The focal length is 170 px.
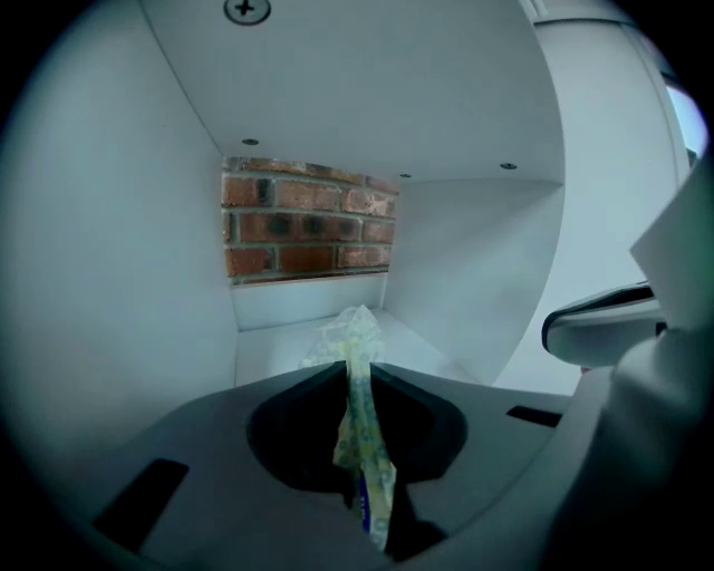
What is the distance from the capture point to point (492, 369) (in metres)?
0.152

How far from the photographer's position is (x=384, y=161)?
0.165m

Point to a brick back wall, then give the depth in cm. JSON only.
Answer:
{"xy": [307, 229], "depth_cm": 30.2}

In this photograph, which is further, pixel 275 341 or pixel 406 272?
pixel 406 272

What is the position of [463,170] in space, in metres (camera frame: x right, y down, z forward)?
(0.114, -0.118, 0.140)

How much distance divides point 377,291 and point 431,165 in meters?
0.226

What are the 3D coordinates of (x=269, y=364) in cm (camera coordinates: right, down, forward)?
(-9.8, 9.5, 16.8)

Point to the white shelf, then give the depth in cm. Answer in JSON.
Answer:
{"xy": [307, 336], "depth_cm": 22.6}

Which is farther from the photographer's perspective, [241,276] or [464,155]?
[241,276]

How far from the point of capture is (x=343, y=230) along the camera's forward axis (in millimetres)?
338

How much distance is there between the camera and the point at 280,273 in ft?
1.004

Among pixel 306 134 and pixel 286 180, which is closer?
pixel 306 134

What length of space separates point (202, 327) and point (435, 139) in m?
0.226

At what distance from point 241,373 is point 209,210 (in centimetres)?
16.9

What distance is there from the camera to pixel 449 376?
0.181 meters

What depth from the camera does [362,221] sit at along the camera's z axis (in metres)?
0.352

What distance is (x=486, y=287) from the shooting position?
159 millimetres

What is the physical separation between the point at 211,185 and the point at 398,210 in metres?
0.262

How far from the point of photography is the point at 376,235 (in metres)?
0.385

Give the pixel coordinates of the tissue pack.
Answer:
(359, 447)
